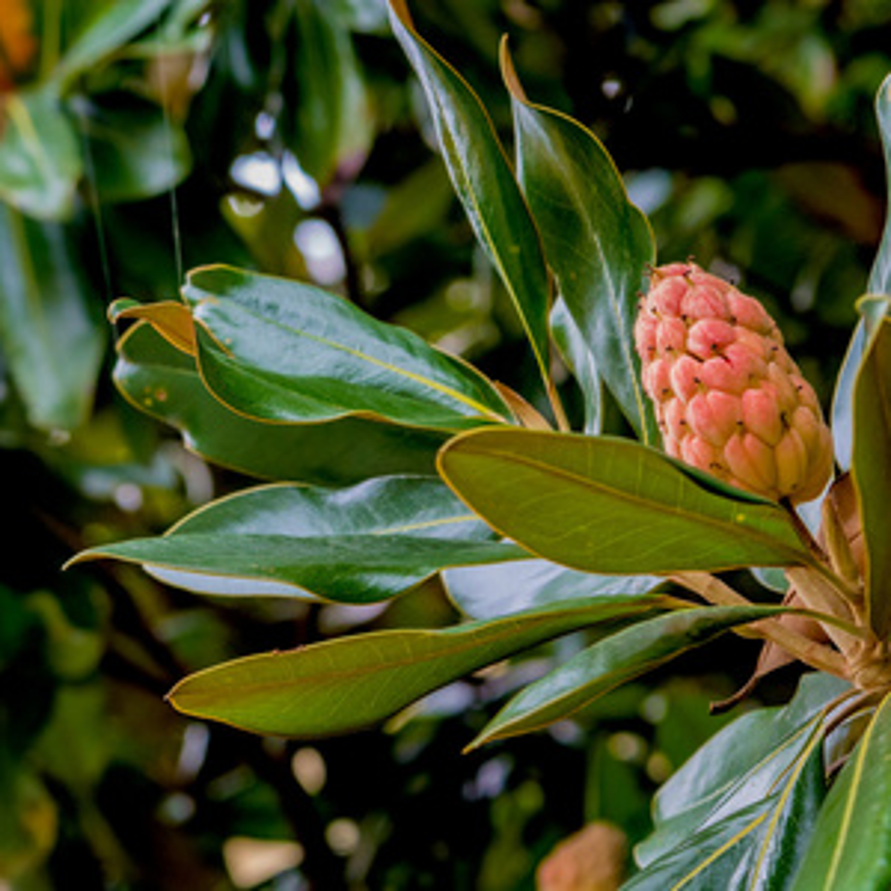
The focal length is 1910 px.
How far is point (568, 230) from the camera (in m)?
0.723
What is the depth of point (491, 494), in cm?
55.8
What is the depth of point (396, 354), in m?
0.720
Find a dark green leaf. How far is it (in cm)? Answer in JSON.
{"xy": [378, 669], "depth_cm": 61.4}
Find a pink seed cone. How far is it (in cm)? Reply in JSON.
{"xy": [729, 387], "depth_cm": 63.4}
